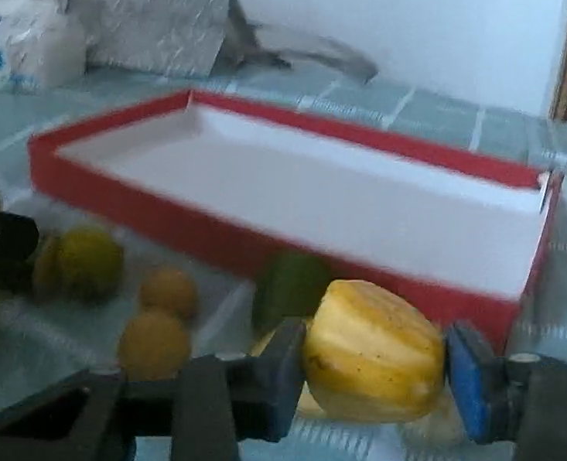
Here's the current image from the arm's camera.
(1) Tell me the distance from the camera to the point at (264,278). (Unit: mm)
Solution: 257 mm.
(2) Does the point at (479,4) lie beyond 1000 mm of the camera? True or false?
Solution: False.
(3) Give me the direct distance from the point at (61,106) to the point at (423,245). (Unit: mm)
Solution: 386 mm.
